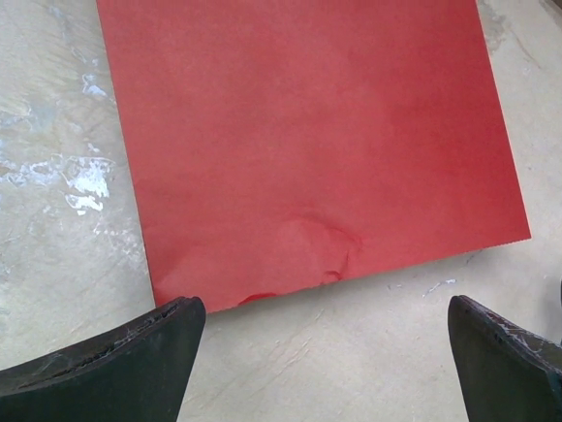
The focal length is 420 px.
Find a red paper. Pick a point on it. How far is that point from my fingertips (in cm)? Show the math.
Where the fingertips would meet: at (323, 305), depth ≈ 14.8 cm
Red paper: at (322, 169), depth ≈ 24.8 cm
Ahead = object depth − fingertip depth = 24.8 − 14.8 = 10.0 cm
Right of the fingertips ≈ -0.6 cm
Down from the fingertips ≈ -6.4 cm
Total distance = √(ahead² + right² + down²) = √(10.0² + (-0.6)² + (-6.4)²) = 11.9 cm
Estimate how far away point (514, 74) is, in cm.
36.8
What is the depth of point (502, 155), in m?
0.279
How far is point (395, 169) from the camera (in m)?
0.260
